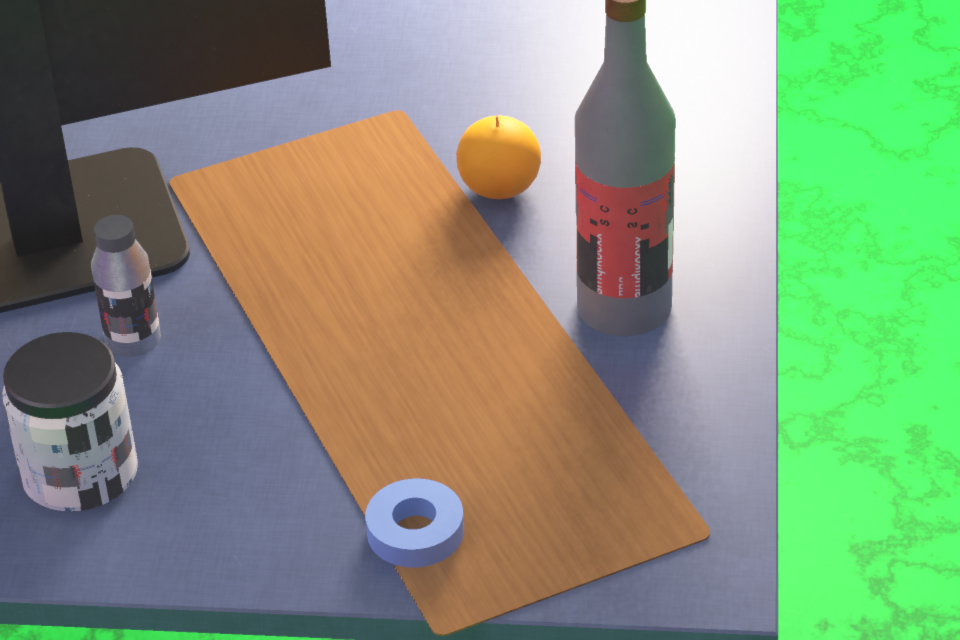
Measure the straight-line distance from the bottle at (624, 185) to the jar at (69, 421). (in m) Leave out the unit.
0.44

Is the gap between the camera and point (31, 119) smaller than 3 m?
Yes

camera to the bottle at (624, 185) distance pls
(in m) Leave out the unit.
1.85

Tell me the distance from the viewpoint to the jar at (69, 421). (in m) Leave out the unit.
1.77

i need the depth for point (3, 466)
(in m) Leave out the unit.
1.87

